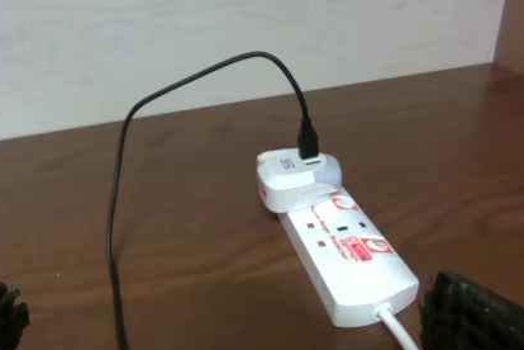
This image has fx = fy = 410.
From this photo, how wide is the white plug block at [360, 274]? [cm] 6.5 cm.
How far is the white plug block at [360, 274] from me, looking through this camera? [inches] 11.1 in.
